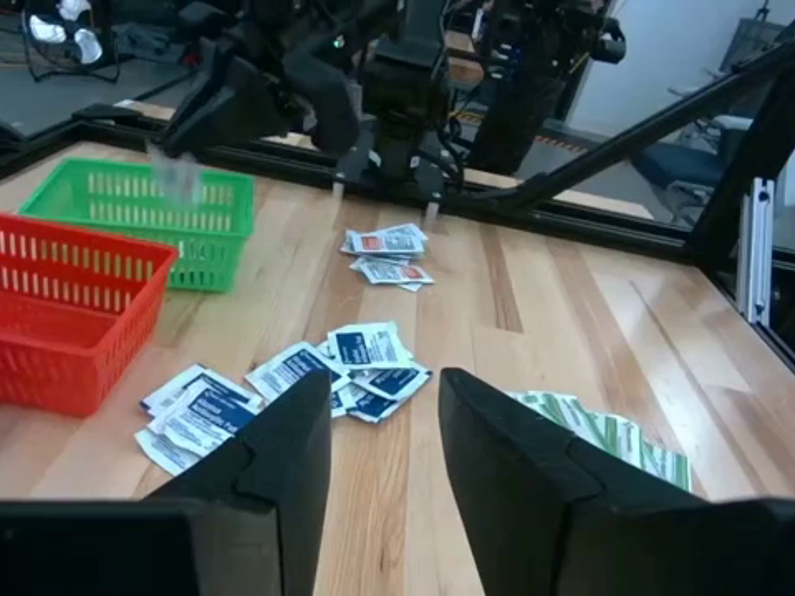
Hey, if I nudge the gripper 50 cm forward, are the fingertips going to end up short of the red basket at (50, 288)? Reply YES or NO.

NO

Hey, is the green basket at (98, 192) off to the left of your fingertips? Reply YES or NO.

YES

would the gripper's fingertips end up short of the green basket at (98, 192) after going 20 cm forward? Reply YES or NO.

YES

Tell me if the red basket at (50, 288) is on the right or left side of the gripper as shown in the photo.

left

To reach the red basket at (50, 288) in this image, which way should the green basket at (98, 192) go vertically?

down

